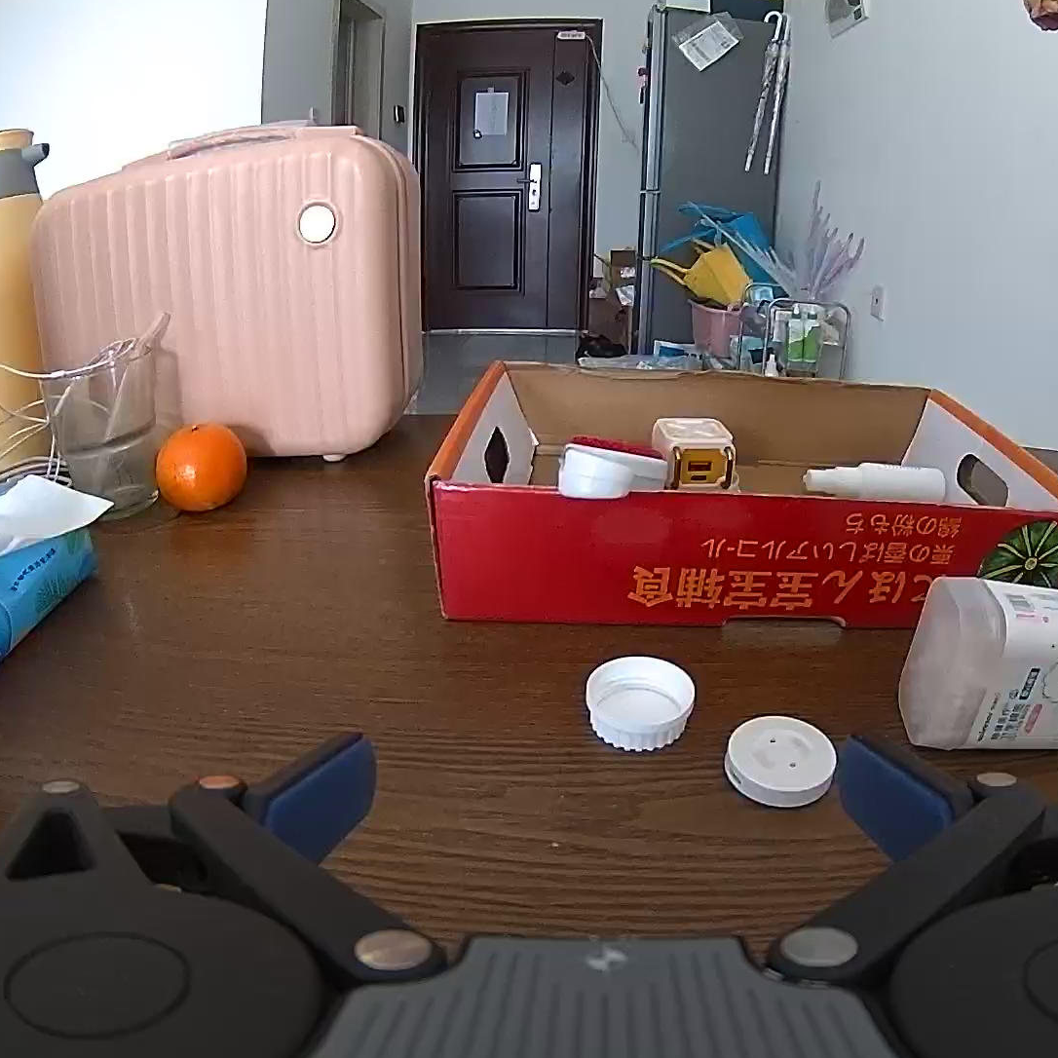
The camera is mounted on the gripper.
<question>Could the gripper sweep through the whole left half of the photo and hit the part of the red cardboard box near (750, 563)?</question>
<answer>No</answer>
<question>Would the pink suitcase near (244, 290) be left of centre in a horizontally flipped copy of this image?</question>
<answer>No</answer>
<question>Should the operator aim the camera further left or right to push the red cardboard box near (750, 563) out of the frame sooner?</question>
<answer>Left</answer>
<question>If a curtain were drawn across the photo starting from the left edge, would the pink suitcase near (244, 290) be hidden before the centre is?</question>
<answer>Yes</answer>
